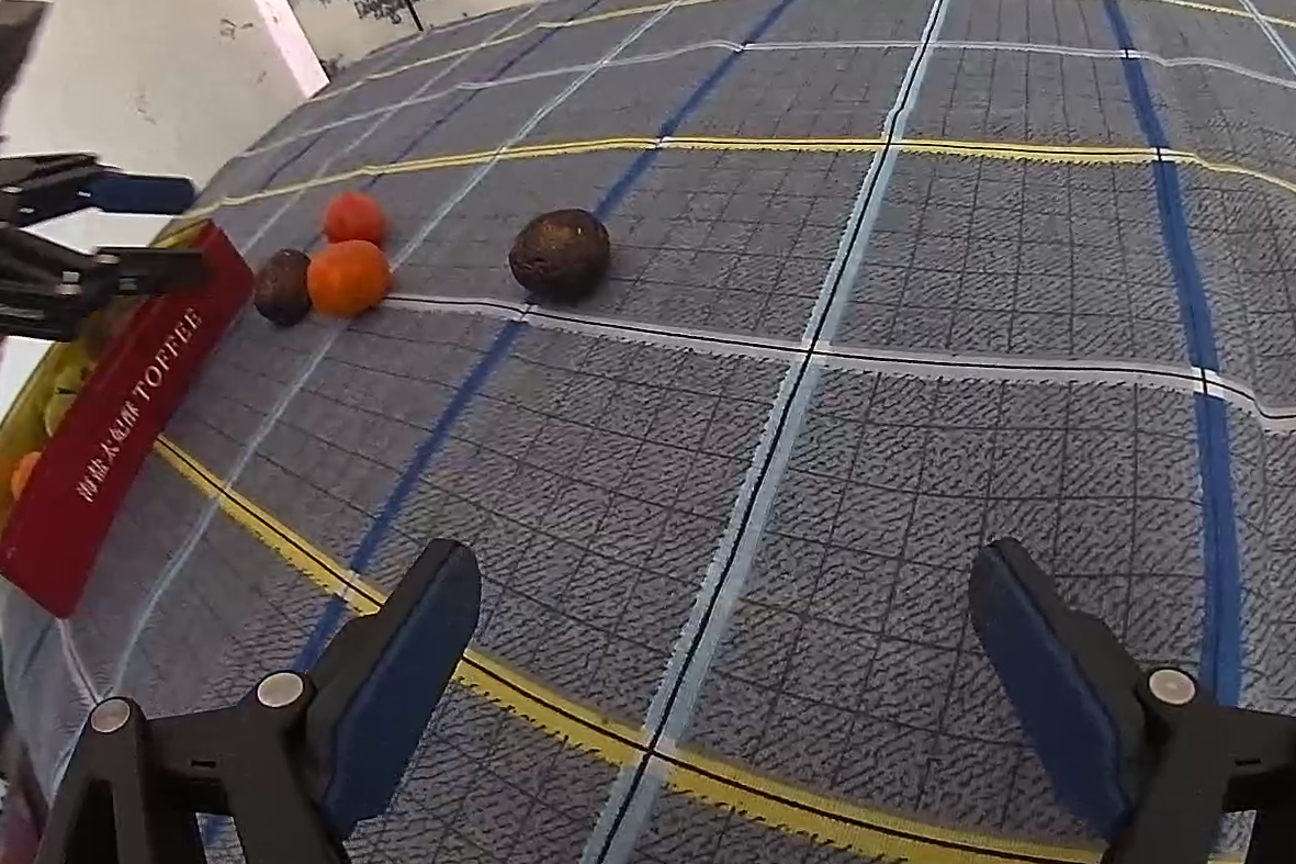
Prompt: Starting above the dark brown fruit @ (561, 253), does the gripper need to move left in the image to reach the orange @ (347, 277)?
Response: yes

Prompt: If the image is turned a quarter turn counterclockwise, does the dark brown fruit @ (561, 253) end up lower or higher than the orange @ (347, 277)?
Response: higher

